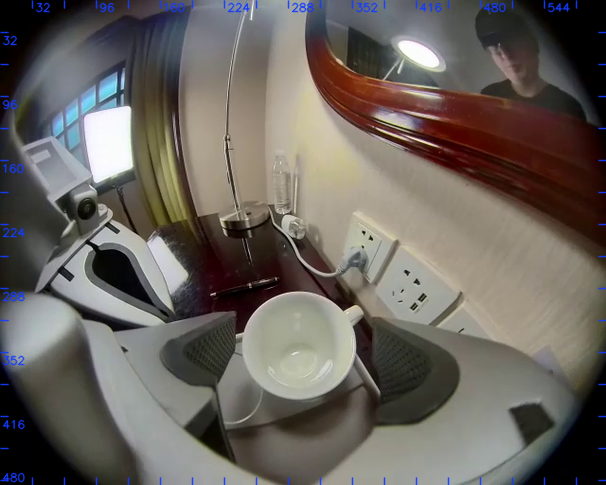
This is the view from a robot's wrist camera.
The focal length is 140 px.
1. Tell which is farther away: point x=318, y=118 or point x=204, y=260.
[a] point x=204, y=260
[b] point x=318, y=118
[a] point x=204, y=260
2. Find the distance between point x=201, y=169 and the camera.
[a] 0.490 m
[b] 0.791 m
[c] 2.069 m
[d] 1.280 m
[b] 0.791 m
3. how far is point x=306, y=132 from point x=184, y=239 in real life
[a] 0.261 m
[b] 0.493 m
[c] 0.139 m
[b] 0.493 m
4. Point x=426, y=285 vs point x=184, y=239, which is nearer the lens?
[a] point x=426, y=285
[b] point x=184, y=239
[a] point x=426, y=285
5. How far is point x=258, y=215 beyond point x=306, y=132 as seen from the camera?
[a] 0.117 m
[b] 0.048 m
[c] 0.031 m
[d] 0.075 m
[a] 0.117 m
